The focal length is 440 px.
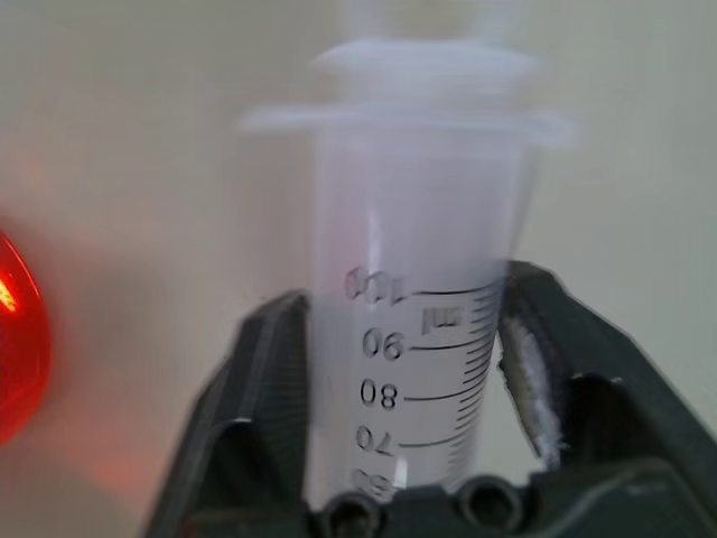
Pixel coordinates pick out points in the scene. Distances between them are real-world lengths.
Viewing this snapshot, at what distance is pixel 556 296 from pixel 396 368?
31 mm

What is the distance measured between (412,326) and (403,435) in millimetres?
23

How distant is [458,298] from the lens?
3.06 inches

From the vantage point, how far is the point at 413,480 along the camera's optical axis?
0.088 meters

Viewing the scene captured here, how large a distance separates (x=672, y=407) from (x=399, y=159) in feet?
0.175

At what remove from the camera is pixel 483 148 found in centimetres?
7.6

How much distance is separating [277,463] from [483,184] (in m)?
0.056

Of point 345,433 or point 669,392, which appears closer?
point 669,392

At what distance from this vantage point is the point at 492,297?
0.081m

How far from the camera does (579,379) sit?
0.062m

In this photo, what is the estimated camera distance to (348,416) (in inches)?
3.41

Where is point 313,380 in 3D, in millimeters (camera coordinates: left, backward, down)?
(8, -86, 22)

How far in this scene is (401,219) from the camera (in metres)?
0.073

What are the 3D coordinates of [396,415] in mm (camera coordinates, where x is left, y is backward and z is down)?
(-8, -84, 28)

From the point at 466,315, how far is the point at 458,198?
21 millimetres

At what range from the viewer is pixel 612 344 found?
0.068 meters

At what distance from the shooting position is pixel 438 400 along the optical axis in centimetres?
8.4

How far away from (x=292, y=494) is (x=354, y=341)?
0.091 ft

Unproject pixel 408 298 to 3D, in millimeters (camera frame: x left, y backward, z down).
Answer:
(-10, -76, 5)
